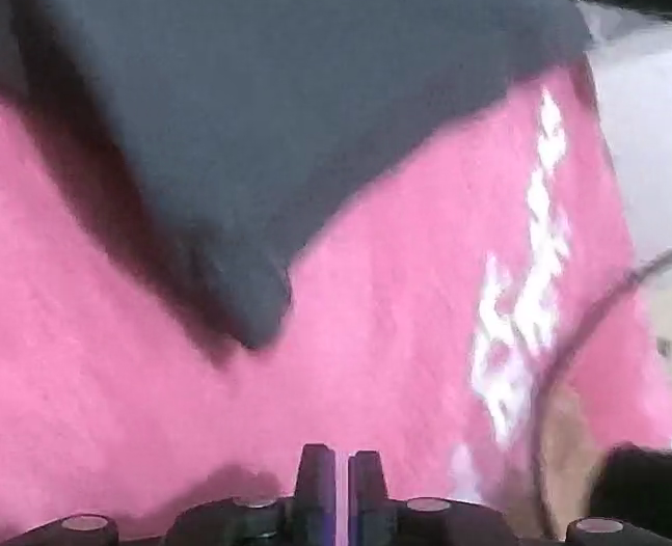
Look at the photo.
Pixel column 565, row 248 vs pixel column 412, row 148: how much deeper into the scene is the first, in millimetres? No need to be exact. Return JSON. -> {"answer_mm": 74}
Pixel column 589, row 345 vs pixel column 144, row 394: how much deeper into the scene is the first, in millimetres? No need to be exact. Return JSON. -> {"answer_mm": 156}
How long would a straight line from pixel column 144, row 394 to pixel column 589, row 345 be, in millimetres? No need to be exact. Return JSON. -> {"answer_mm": 208}
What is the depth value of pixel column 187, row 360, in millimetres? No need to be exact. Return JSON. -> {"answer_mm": 156}
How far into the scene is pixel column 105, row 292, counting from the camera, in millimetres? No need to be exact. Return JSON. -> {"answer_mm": 144}
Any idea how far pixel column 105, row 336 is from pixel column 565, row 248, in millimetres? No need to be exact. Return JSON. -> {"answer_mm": 204}
